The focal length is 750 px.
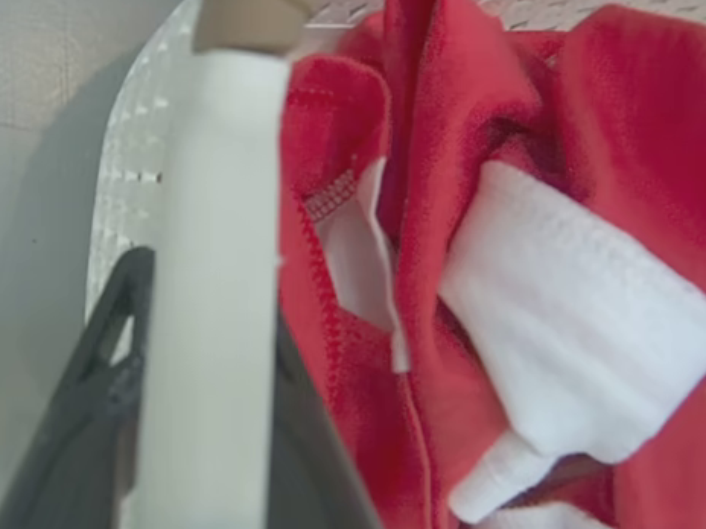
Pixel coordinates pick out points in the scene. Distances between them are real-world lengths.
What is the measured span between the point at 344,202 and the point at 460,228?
1.9 centimetres

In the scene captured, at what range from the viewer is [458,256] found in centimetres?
12.6

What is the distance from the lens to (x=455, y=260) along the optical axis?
0.414ft

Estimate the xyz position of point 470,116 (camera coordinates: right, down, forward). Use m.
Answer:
(0.018, -0.024, 0.125)

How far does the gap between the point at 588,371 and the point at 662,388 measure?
0.012 metres

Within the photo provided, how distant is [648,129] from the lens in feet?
0.431

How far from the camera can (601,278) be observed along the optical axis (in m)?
0.123

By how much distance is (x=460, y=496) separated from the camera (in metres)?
0.131

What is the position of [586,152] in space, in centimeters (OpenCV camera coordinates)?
(3.6, -1.8, 12.8)

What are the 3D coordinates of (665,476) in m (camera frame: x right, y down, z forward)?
(0.052, 0.036, 0.143)

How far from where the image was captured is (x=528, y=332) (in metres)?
0.124

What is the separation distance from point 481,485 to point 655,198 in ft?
0.175

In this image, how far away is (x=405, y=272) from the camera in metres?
0.123

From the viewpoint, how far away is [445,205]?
0.406 feet

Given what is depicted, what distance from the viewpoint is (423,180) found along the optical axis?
12.3cm

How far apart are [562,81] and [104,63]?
13.2cm
